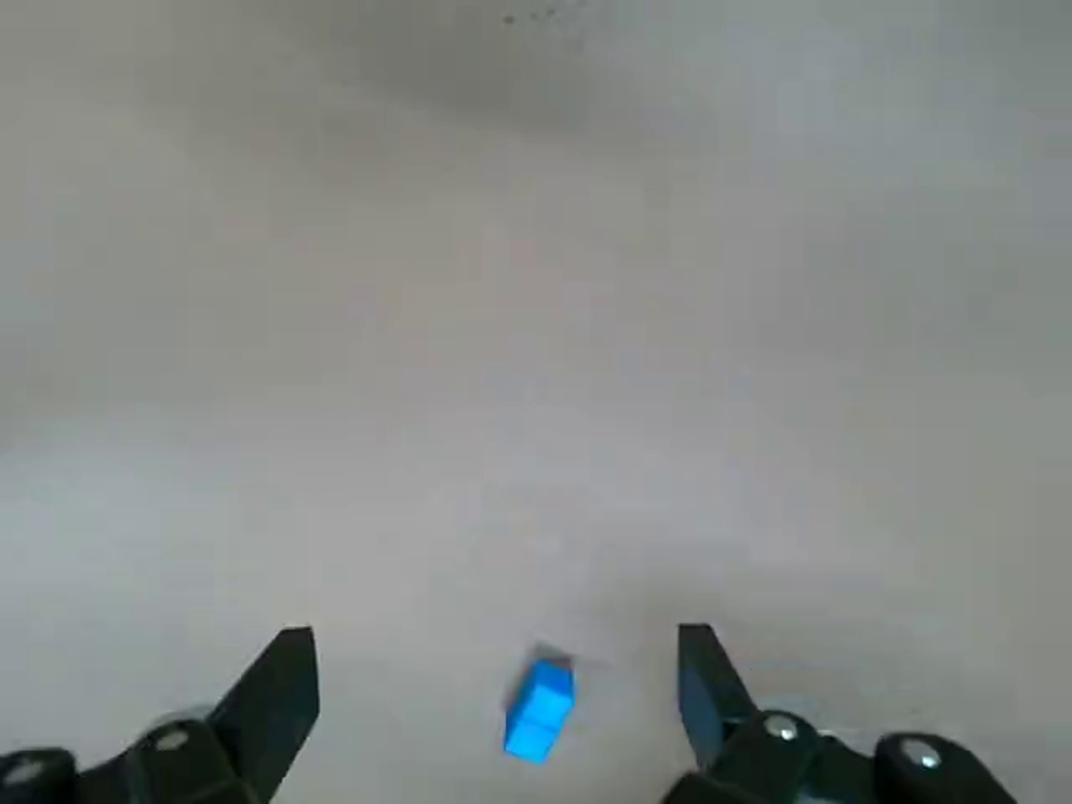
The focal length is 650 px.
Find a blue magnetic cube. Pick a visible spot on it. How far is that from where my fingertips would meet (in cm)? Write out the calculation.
Where the fingertips would meet: at (502, 632), depth ≈ 15.6 cm
Blue magnetic cube: at (541, 707), depth ≈ 29.7 cm
Forward = object depth − fingertip depth = 29.7 − 15.6 = 14.1 cm
Right of the fingertips ≈ 1.0 cm
Down from the fingertips ≈ 8.5 cm
Distance = √(forward² + right² + down²) = √(14.1² + 1.0² + 8.5²) = 16.5 cm
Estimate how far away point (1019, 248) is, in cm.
26.6
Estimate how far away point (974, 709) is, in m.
0.317
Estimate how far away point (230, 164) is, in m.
0.258
